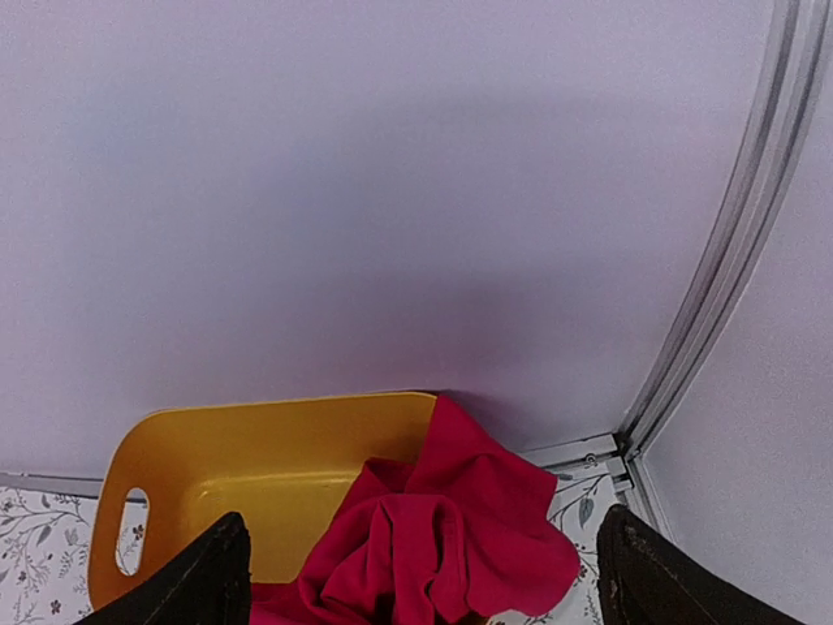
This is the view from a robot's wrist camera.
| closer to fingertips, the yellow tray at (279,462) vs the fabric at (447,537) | fabric |
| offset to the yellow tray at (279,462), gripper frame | left: 0.134 m; down: 0.213 m; forward: 0.234 m |
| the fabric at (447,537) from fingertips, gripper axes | right: 0.017 m; down: 0.143 m; forward: 0.102 m |
